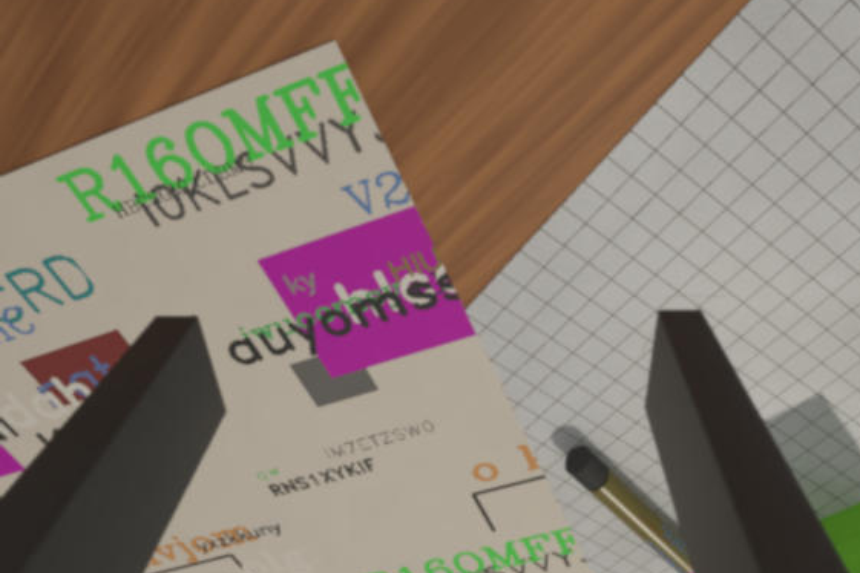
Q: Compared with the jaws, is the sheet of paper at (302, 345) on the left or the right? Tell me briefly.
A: The answer is left.
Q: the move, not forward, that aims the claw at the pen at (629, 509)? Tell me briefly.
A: Approximately 0.054 m right and 0.117 m down.
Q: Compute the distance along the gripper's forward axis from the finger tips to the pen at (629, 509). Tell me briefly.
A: 0.065 m along the approach axis.
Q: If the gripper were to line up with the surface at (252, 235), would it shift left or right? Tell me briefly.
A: My answer: left.
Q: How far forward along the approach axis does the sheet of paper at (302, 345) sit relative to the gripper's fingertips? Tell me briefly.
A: 0.076 m more.
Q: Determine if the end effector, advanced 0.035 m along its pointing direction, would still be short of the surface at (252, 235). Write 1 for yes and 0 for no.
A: 1
